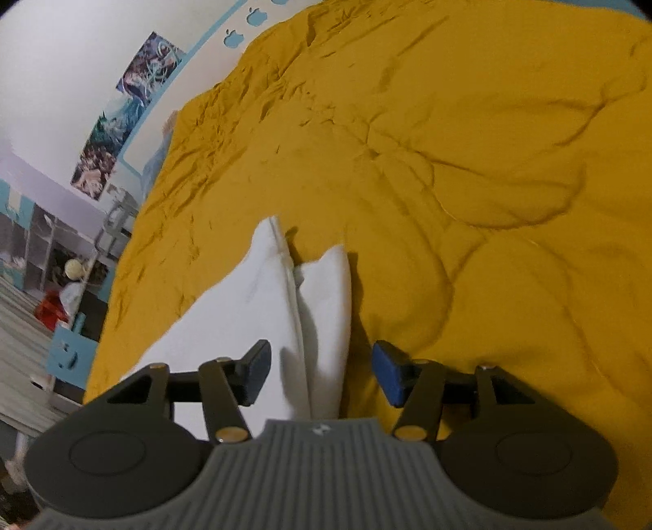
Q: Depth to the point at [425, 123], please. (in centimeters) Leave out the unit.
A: 19.4
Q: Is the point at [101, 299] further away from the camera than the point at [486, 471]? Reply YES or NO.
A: YES.
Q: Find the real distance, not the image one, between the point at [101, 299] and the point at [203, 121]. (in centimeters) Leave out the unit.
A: 165.0
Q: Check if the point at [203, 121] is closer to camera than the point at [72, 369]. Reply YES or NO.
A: YES.
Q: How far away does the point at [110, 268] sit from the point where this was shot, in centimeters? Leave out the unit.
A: 169.1
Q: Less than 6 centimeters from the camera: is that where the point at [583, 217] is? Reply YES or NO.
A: NO.
